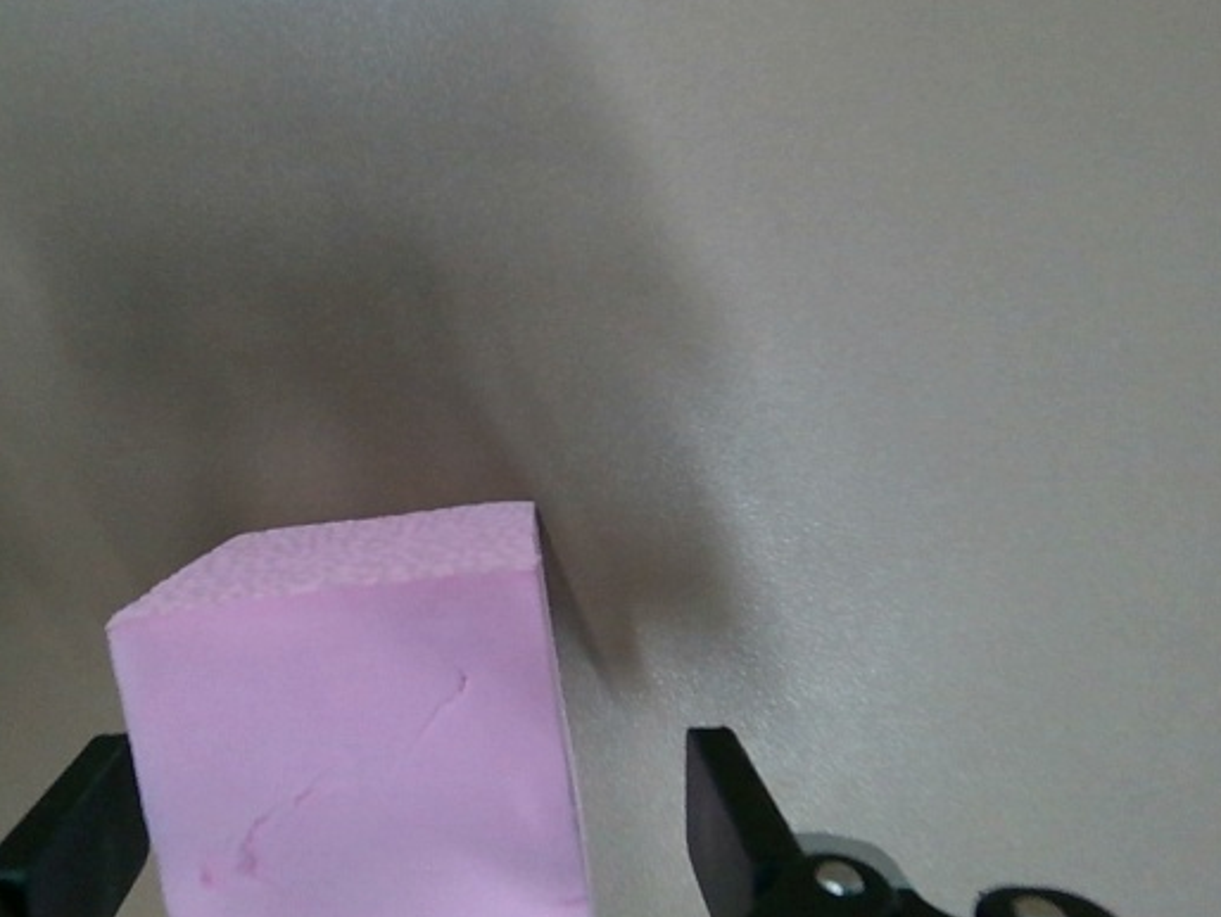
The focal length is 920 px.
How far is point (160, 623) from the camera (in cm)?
12.6
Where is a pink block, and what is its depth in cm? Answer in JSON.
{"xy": [343, 704], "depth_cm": 12.5}
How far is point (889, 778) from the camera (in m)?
0.18
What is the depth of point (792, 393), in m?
0.18
